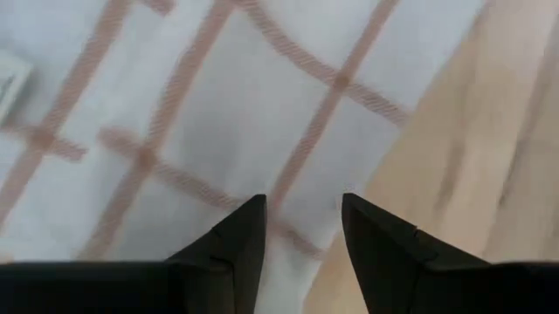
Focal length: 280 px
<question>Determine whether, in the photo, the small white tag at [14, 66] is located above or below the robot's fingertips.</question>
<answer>Above</answer>
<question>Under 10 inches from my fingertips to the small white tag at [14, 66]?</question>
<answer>Yes</answer>
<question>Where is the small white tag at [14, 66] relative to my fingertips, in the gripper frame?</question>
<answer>4.0 inches left, 2.1 inches up, 0.2 inches forward</answer>
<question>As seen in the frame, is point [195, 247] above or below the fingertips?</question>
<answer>Below</answer>
